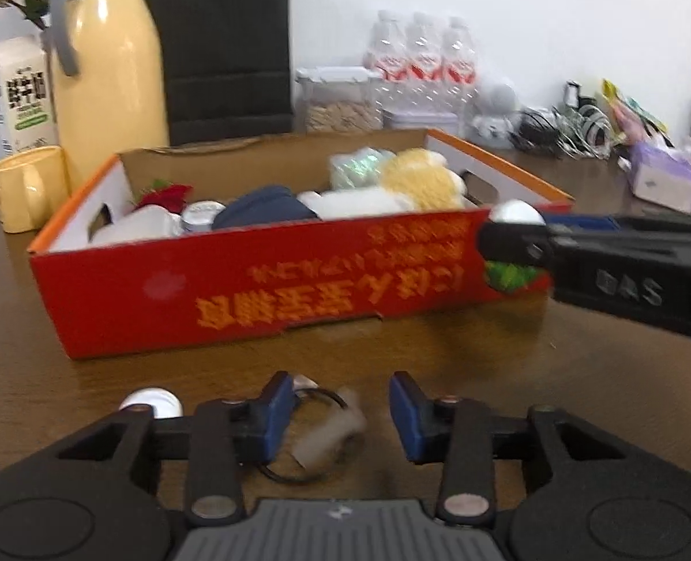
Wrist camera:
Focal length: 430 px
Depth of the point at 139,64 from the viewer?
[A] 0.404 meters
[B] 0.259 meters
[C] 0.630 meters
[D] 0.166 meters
[A] 0.404 meters

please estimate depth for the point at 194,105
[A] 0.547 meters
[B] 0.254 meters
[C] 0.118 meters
[A] 0.547 meters

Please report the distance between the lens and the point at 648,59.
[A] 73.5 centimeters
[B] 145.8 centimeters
[A] 73.5 centimeters

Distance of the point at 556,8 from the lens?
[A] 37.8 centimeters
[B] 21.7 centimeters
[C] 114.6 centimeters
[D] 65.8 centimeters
[D] 65.8 centimeters

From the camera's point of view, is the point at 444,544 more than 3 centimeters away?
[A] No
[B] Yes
[B] Yes

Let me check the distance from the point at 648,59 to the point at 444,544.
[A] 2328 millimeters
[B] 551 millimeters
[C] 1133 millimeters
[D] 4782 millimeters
[C] 1133 millimeters

